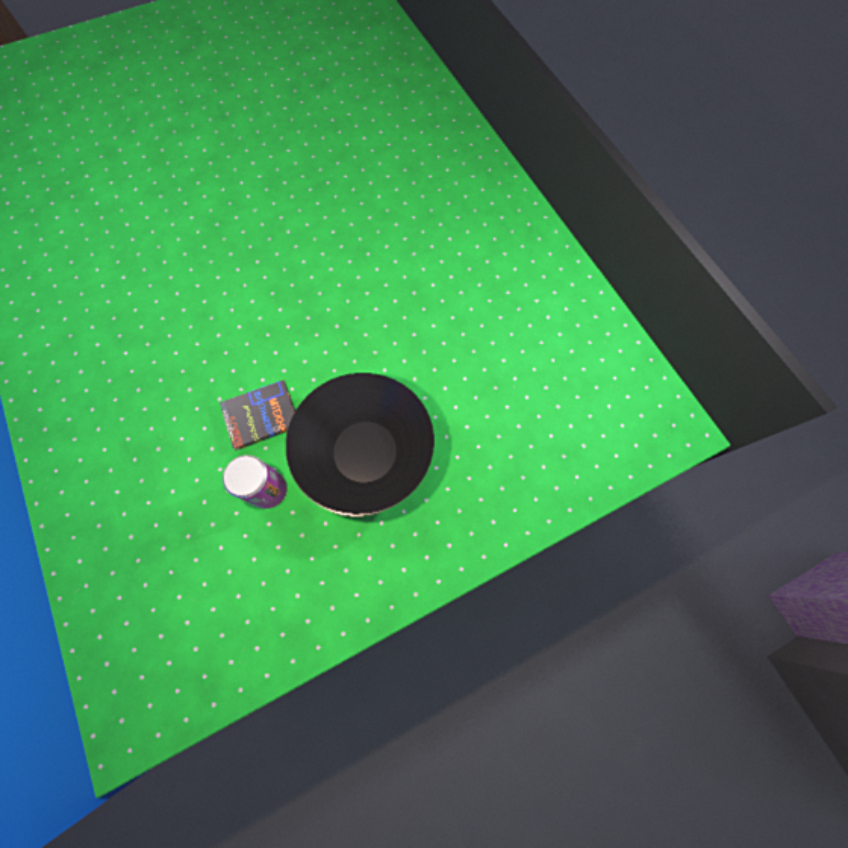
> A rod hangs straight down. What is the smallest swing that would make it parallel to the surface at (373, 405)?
44°
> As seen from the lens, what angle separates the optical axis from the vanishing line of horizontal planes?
71°
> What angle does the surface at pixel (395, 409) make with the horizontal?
46°
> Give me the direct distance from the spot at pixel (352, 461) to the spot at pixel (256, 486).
7 inches
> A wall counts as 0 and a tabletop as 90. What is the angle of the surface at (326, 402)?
42°
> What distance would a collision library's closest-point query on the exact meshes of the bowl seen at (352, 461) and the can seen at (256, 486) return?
1 inch
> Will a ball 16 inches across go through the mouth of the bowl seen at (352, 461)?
nope
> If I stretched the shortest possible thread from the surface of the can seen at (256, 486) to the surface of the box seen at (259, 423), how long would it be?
2 inches
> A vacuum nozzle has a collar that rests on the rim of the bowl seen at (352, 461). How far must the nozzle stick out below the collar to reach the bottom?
3 inches
